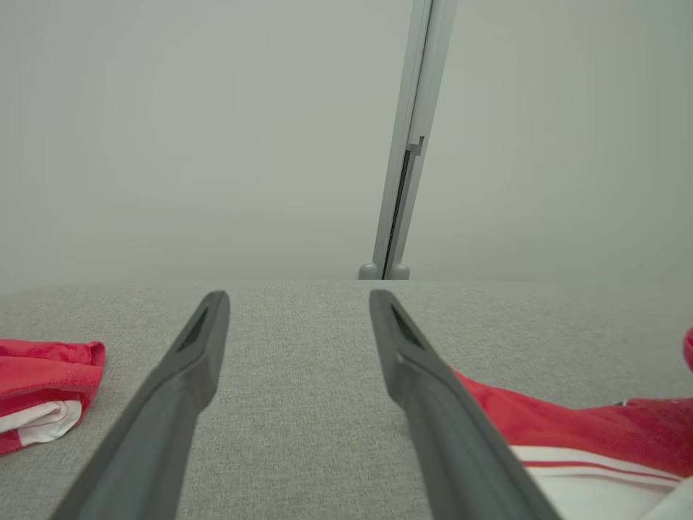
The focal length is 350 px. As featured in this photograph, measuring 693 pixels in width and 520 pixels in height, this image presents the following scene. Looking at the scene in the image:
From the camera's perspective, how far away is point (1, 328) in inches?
11.35

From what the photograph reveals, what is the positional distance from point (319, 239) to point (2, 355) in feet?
1.88

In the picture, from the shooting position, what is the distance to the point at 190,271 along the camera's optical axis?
0.72 metres

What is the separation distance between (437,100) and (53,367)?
683 millimetres

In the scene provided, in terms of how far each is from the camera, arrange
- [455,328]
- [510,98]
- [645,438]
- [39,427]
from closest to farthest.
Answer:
[39,427] < [645,438] < [455,328] < [510,98]

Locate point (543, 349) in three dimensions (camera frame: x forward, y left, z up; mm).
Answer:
(332, -177, -81)

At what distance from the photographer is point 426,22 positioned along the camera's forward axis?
616 millimetres

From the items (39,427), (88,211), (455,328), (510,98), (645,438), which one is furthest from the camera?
(510,98)

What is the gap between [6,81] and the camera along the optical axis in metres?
0.52

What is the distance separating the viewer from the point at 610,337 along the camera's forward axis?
36.5cm

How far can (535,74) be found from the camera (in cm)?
67.8

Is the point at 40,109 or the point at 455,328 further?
the point at 40,109

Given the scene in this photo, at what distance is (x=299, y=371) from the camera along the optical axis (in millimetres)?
269

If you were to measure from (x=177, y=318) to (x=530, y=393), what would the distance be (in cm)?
30.7

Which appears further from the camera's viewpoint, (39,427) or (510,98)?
(510,98)

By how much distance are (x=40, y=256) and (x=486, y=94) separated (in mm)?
916

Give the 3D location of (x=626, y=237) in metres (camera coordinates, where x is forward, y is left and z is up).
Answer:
(0.873, -0.648, 0.052)

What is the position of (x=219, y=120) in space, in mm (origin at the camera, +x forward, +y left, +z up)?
(611, 223, 246)

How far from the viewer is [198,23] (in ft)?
1.79

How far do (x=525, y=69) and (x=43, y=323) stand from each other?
0.81 meters

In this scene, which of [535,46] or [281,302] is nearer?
[281,302]

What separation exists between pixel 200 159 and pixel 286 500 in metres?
0.60

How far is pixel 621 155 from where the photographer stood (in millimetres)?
778
